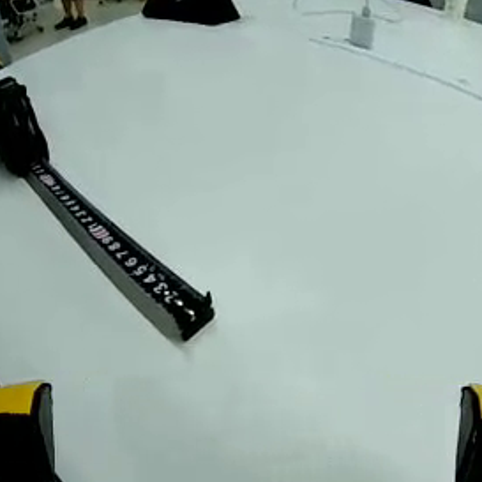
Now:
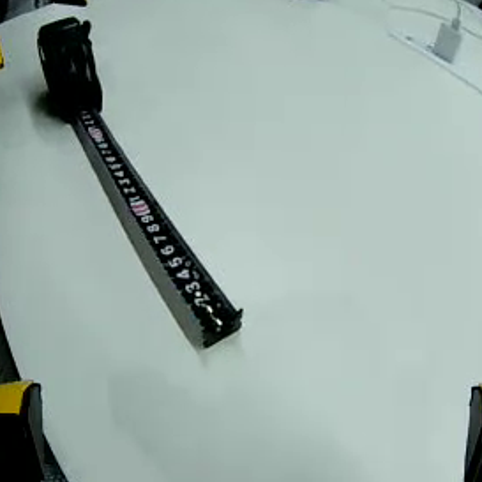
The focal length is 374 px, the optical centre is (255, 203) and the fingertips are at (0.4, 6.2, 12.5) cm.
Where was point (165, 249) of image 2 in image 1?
[128, 262]
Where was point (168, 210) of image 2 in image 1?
[125, 229]
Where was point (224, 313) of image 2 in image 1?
[194, 303]
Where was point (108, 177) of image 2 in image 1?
[65, 213]
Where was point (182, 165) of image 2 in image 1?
[135, 193]
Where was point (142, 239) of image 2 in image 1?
[105, 258]
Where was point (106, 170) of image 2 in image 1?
[62, 207]
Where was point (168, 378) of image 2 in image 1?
[154, 376]
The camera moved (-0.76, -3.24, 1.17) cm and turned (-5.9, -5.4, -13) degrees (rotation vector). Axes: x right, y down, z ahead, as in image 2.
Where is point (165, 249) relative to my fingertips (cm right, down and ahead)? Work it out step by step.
Same point in image 1: (128, 262)
Lens distortion: small
With the camera's turn undone = (128, 262) rotated by (5.9, 5.4, 13) degrees = (161, 197)
Parallax in y = 197 − 249 = -52 px
Pixels from centre = 197 − 203 = -6 px
Depth = (focal length × move down − pixels from centre × move ahead) ÷ parallax = (374 × (-3.24) − (-6) × 1.17) ÷ (-52) = (-1211.76 − (-7.02)) ÷ (-52) = -1204.74 ÷ (-52) = 23.2 cm
Right of the camera ≈ -5.7 cm
Down from the camera ≈ 2.9 cm
From the fingertips = (right, down, depth) − fingertips = (-5.7, 2.9, 23.2) − (0.4, 6.2, 12.5) = (-6.1, -3.3, 10.7) cm
Between the fingers? no
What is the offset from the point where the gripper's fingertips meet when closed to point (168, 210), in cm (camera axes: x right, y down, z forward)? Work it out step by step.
Same point in image 1: (125, 229)
Lens distortion: small
With the camera's turn undone = (125, 229) rotated by (5.9, 5.4, 13) degrees = (165, 165)
Parallax in y = 165 − 210 = -45 px
Pixels from centre = 165 − 203 = -38 px
Depth = (focal length × move down − pixels from centre × move ahead) ÷ parallax = (374 × (-3.24) − (-38) × 1.17) ÷ (-45) = (-1211.76 − (-44.46)) ÷ (-45) = -1167.3 ÷ (-45) = 25.9 cm
Right of the camera ≈ -6.2 cm
Down from the camera ≈ 0.5 cm
From the fingertips = (right, down, depth) − fingertips = (-6.2, 0.5, 25.9) − (0.4, 6.2, 12.5) = (-6.6, -5.7, 13.4) cm
Between the fingers? no
